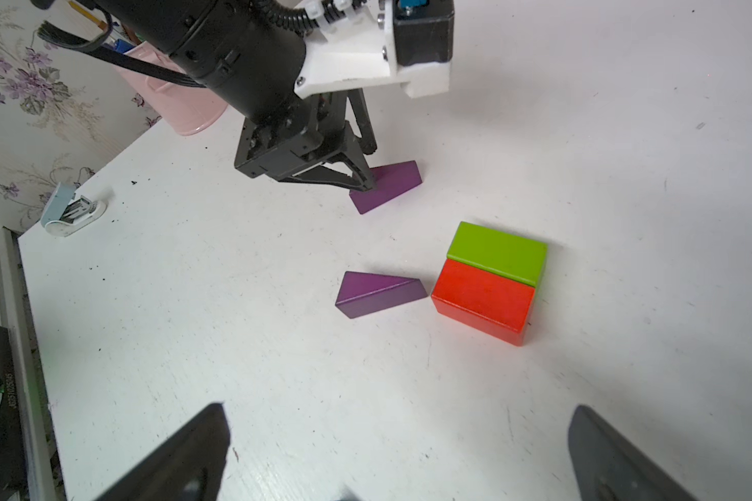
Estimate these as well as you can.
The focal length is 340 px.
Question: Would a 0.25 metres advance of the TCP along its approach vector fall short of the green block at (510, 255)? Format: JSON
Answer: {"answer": false}

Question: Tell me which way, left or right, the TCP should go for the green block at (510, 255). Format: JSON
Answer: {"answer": "right"}

